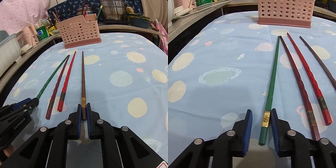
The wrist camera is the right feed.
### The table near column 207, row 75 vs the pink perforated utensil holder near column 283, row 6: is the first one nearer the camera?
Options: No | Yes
Yes

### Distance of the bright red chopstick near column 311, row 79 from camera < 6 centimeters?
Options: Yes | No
No

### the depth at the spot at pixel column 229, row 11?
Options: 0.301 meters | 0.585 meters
0.585 meters

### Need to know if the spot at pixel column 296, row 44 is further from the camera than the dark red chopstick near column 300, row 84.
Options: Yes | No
Yes

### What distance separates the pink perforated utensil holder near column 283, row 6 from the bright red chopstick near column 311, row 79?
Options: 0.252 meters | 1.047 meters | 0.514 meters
0.252 meters

